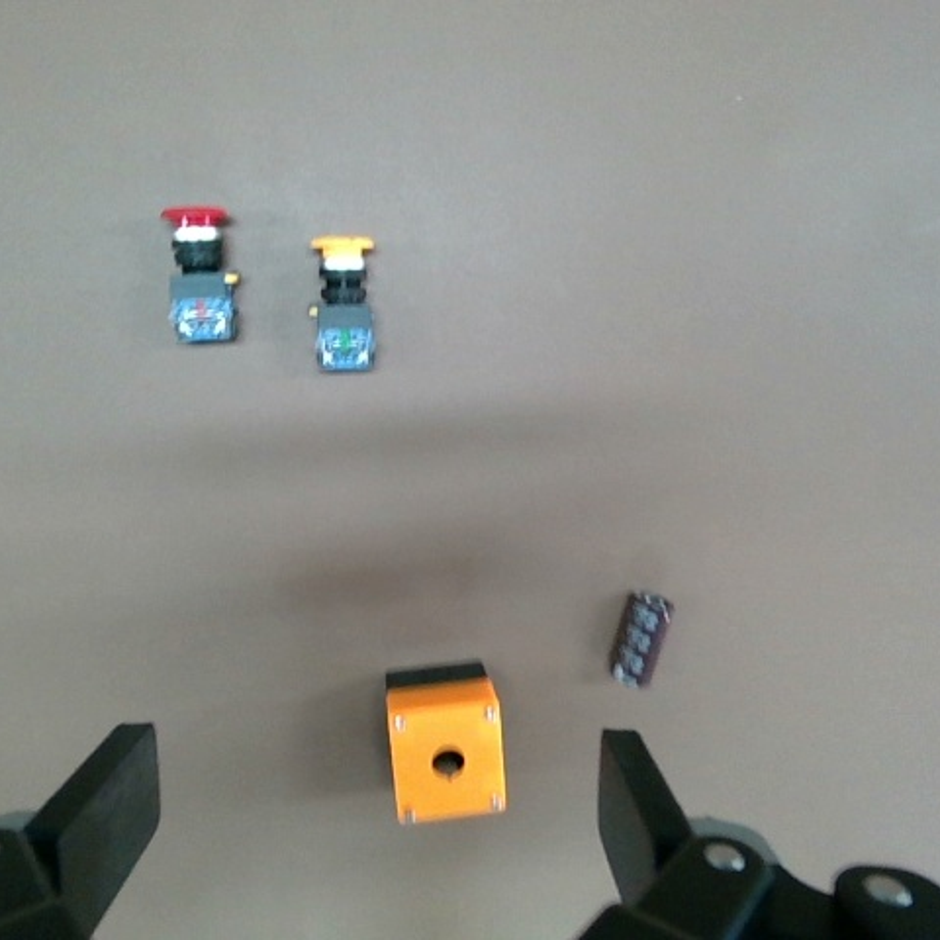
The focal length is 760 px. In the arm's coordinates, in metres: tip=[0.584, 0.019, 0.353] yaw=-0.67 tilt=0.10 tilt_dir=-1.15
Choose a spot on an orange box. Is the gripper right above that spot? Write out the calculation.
Orange box: at (445, 743)
Where the gripper would land: (368, 478)
Offset right in the image ≈ 0.044 m
Offset up in the image ≈ -0.167 m
Image right, in the arm's axes = (cos(yaw), sin(yaw)) = (cos(-0.67), sin(-0.67)) = (0.784, -0.621)
Image up, in the arm's axes = (-sin(yaw), cos(yaw)) = (0.621, 0.784)
Move = offset right × image right + offset up × image up = 0.044 × (0.784, -0.621) + (-0.167) × (0.621, 0.784) = (-0.069, -0.158) m
New position = tip + move = (0.584, 0.019) + (-0.069, -0.158) = (0.515, -0.139) m
Distance to move = √((-0.069)² + (-0.158)²) = 0.172 m
Lined up (within 0.02 m)? 0.172 ≥ 0.02, so no
